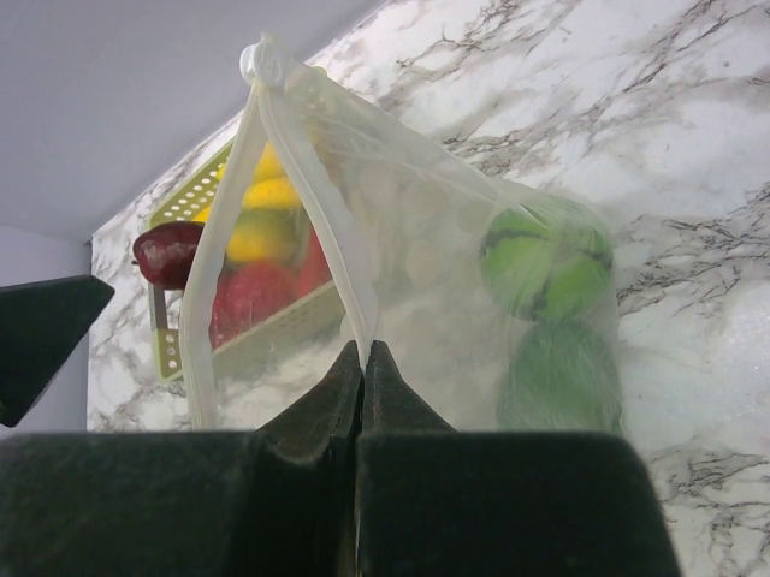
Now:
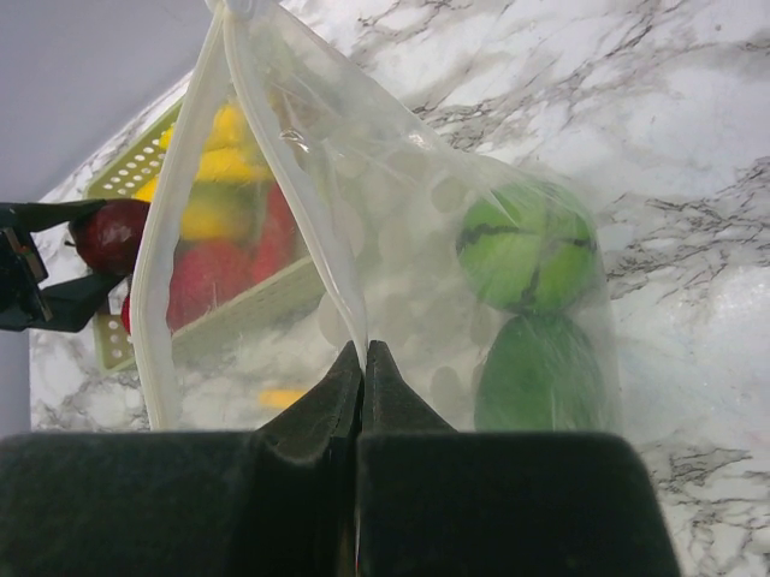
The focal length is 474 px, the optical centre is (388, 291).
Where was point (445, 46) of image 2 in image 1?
[476, 84]
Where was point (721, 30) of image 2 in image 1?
[729, 67]
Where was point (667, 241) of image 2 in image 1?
[682, 258]
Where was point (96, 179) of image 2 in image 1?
[158, 208]
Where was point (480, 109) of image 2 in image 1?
[507, 140]
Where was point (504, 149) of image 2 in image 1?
[529, 176]
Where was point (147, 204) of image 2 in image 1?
[204, 227]
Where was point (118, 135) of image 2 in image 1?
[176, 166]
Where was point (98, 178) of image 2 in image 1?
[159, 207]
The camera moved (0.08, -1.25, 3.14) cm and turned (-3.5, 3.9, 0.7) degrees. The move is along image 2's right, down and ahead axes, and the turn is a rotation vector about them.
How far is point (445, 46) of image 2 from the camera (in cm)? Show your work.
In image 1: (476, 84)
Lens distortion: small
Corrected for the turn = (476, 84) rotated by (3.5, -3.9, -0.7) degrees = (442, 50)
Parallax in y = 50 - 46 = 4 px, too small to triangulate
Depth by eye ~ 38.6 cm
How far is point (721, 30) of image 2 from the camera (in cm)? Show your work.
In image 1: (729, 67)
Lens distortion: small
Corrected for the turn = (729, 67) rotated by (3.5, -3.9, -0.7) degrees = (689, 38)
Parallax in x = 689 - 721 = -32 px
Pixels from centre = 689 - 388 = 301 px
Depth = (focal length * move right - pixels from centre * move ahead) / parallax = (474 * 0.08 - 301 * 3.14) / (-32) = (37.92 - 945.14) / (-32) = -907.22 / (-32) = 28.4 cm
